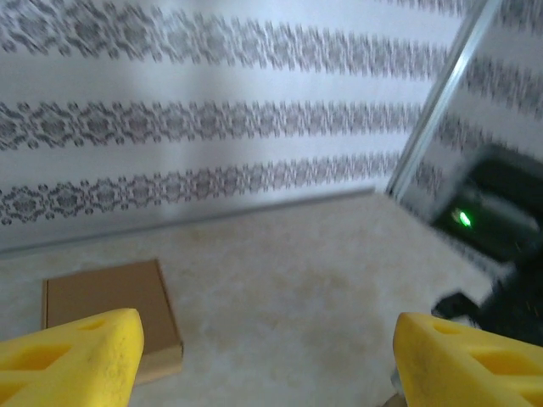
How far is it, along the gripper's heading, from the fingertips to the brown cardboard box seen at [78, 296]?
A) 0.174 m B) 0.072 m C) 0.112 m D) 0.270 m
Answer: D
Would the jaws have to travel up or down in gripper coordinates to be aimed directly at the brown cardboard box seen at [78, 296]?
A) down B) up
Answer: A
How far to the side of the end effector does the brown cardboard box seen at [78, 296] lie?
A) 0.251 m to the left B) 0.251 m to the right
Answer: A
